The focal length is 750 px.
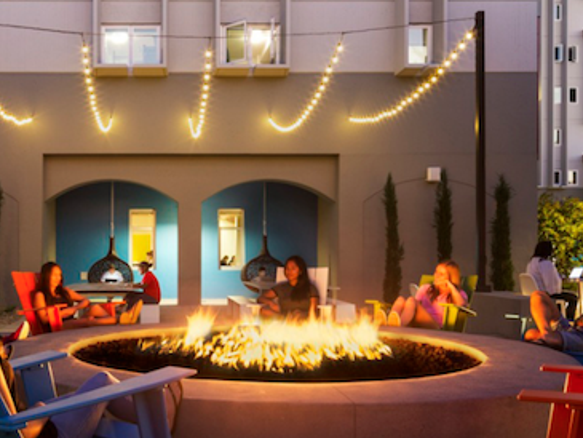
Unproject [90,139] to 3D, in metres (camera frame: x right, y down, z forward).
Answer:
(-3.66, -1.44, 13.27)

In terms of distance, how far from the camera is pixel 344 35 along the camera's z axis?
1398cm

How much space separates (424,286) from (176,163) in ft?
23.3

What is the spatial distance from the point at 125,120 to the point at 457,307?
7817 millimetres

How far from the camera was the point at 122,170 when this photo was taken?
44.7 ft

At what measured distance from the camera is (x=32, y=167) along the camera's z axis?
13.1 metres

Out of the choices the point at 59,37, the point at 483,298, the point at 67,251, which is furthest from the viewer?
the point at 67,251

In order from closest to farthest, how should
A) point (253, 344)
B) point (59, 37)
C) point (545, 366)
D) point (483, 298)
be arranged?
point (545, 366) < point (253, 344) < point (483, 298) < point (59, 37)

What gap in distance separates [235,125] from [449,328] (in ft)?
23.2

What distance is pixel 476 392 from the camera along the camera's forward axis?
3.50 m

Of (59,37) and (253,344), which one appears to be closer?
(253,344)

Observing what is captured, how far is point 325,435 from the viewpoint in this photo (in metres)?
3.16

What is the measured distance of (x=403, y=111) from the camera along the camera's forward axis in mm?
14127

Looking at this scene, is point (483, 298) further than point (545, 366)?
Yes

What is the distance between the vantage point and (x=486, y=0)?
46.8 ft

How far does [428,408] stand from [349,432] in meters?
0.36

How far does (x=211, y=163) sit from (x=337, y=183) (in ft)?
7.75

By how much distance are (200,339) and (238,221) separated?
12.0 metres

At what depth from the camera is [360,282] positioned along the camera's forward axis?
14.1 m

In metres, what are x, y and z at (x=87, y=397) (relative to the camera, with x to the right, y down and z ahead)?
(-0.61, 0.54, 2.19)

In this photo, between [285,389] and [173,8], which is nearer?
[285,389]

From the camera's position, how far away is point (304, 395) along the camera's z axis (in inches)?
130

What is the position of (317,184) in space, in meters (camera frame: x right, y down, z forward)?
(0.45, -0.64, 14.18)
